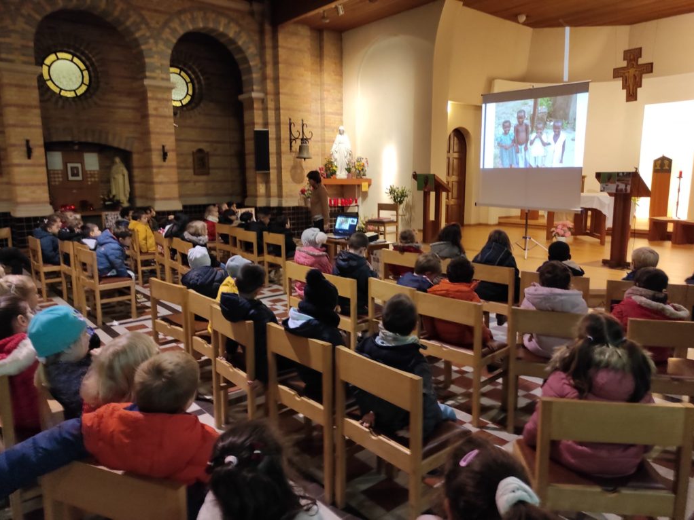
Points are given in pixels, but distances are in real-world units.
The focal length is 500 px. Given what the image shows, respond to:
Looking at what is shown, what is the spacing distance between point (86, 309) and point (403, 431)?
14.4 ft

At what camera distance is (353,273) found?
4.00 metres

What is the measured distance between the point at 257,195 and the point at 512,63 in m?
6.45

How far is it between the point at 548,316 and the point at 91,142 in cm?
949

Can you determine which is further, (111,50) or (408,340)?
(111,50)

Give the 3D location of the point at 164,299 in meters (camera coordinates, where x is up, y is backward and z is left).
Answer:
(-0.26, -3.27, 1.19)

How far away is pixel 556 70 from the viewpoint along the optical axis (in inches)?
449

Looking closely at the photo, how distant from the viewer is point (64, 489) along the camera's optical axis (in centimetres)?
134

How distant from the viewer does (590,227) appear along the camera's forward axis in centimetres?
951

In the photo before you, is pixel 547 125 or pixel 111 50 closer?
pixel 547 125

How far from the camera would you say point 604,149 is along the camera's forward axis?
1146 centimetres

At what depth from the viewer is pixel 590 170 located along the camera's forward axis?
1168 cm

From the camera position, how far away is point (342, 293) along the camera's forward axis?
362 cm

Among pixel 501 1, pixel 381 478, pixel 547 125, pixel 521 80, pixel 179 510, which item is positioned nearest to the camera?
pixel 179 510

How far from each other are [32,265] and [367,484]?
18.2 ft

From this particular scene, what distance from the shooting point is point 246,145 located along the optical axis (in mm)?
10623

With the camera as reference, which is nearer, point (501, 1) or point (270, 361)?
point (270, 361)

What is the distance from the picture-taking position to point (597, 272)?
6291mm

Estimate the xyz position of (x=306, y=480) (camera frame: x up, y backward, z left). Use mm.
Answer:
(-1063, -2396, 196)

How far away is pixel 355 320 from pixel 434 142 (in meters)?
6.79

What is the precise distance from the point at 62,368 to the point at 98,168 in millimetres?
9064

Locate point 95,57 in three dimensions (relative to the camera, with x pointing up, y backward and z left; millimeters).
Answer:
(3864, -9496, 4790)

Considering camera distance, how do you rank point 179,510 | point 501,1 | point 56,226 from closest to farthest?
point 179,510, point 56,226, point 501,1
